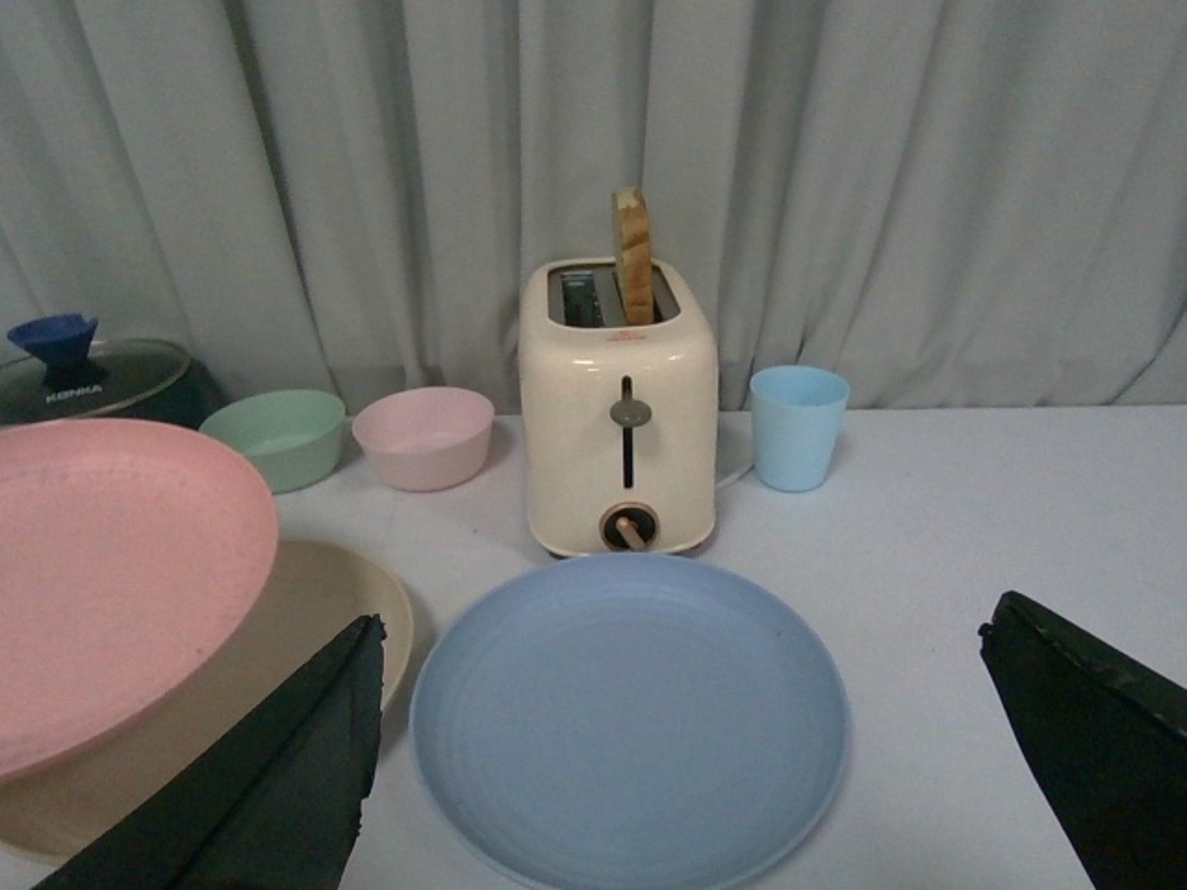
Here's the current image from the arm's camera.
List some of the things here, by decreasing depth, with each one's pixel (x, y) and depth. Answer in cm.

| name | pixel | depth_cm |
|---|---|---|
| green bowl | [293, 438] | 66.7 |
| pink bowl | [427, 438] | 66.7 |
| gray curtain | [922, 203] | 58.7 |
| pot with glass lid | [65, 373] | 56.9 |
| blue cup | [798, 412] | 54.8 |
| bread slice | [631, 227] | 49.1 |
| cream toaster | [620, 418] | 43.2 |
| blue plate | [609, 722] | 39.5 |

